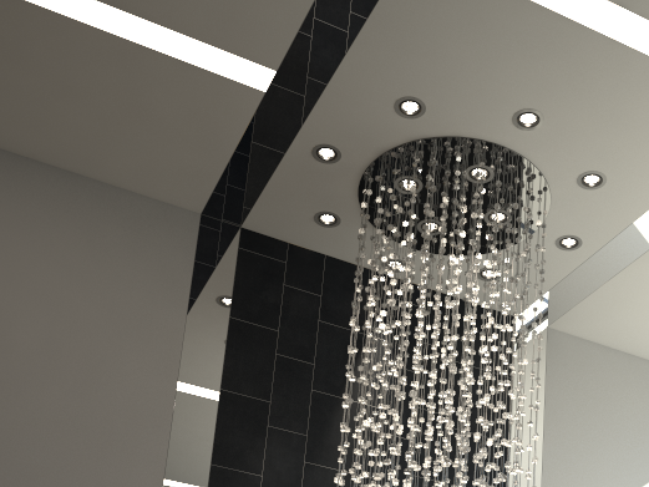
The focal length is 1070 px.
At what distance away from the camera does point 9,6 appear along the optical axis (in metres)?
6.72

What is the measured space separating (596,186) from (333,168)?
173 centimetres

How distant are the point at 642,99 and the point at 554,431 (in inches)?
114

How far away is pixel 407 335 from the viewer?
306 inches

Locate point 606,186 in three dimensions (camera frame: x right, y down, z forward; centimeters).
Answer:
(184, -37, 737)

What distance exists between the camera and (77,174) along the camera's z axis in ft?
26.0

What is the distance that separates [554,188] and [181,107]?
2438 mm

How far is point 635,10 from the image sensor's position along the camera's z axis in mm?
6166

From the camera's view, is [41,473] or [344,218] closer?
[41,473]

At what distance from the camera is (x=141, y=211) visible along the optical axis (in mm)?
7984

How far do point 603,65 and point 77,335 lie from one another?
3.65m

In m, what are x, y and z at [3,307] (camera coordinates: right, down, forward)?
(-2.06, 0.42, 7.25)

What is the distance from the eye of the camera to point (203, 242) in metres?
8.06

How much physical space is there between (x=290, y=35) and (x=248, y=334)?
7.02ft

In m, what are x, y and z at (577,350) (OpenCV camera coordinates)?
(2.09, 0.84, 8.96)

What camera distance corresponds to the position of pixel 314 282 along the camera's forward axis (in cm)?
827

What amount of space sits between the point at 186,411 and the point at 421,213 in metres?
2.13

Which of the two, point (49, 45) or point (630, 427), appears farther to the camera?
point (630, 427)

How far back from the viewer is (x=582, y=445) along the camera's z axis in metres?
8.53

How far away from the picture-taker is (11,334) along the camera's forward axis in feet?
23.5

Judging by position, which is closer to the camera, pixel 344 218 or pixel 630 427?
pixel 344 218

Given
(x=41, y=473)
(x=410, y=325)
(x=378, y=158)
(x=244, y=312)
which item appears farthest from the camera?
(x=410, y=325)

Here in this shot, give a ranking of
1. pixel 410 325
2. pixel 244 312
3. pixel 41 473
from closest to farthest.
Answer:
pixel 41 473 → pixel 244 312 → pixel 410 325
